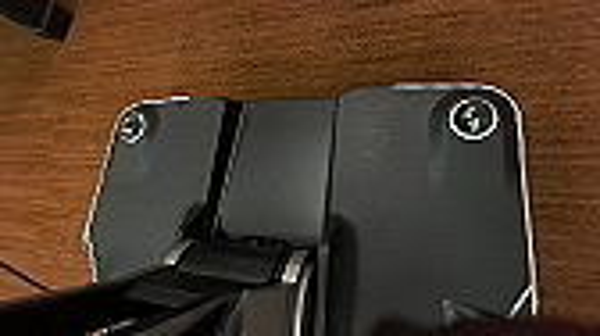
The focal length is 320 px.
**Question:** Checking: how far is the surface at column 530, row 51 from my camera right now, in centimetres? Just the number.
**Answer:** 60.7

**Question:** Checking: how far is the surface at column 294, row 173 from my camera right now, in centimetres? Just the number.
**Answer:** 49.7

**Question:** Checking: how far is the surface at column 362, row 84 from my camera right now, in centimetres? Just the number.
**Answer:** 73.0

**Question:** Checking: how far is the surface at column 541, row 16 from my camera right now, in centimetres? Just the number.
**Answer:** 61.0

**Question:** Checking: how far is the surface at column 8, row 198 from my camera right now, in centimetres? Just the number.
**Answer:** 98.6

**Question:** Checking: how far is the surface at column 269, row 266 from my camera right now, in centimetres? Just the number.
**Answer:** 34.2

